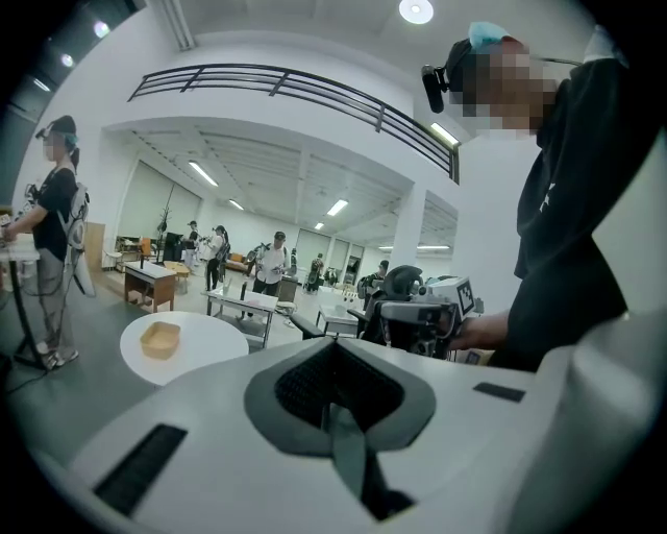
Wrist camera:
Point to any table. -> [214, 339]
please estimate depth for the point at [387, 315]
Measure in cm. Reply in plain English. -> Around 19.5 centimetres.
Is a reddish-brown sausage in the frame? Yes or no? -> no
